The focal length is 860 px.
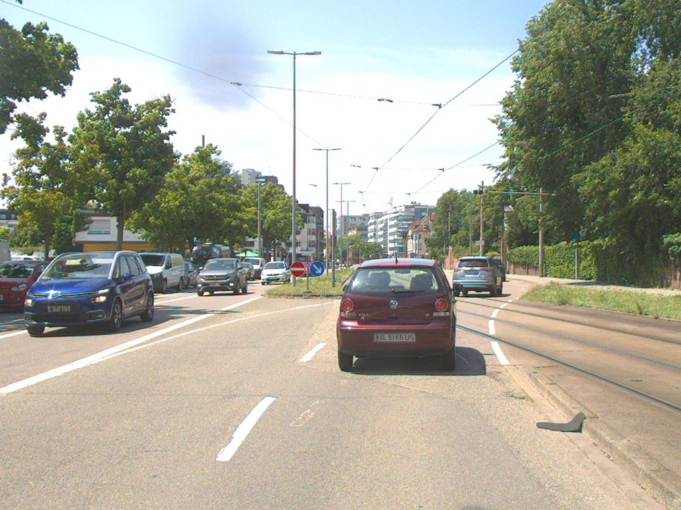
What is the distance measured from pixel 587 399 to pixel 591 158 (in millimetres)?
38082

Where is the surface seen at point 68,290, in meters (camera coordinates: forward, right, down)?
(17.94, -5.57, 0.69)

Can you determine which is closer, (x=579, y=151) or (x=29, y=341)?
(x=29, y=341)

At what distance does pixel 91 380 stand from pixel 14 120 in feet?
67.2

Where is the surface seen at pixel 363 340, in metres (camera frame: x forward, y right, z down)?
(10.93, 0.30, 1.03)

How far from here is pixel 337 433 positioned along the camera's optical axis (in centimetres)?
752

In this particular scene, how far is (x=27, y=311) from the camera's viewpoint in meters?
26.5

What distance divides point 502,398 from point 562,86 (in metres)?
36.7

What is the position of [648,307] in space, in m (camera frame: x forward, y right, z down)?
(22.10, 8.03, 1.32)

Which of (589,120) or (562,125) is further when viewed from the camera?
(562,125)

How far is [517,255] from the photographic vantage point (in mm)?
78928

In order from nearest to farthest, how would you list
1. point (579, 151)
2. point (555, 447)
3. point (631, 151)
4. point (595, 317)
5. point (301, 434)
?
point (555, 447) < point (301, 434) < point (595, 317) < point (631, 151) < point (579, 151)

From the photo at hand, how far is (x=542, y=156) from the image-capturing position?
47069 millimetres

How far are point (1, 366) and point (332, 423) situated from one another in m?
6.68

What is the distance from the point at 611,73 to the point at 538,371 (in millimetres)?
38647

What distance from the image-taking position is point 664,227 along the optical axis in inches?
1630

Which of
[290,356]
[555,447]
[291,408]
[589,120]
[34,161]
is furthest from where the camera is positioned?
[589,120]

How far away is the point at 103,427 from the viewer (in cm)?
783

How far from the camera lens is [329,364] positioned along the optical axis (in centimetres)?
1228

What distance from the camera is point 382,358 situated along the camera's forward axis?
10.9 m

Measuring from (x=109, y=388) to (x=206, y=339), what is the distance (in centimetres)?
601

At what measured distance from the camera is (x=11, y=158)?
35418 mm

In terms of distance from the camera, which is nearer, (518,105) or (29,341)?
(29,341)
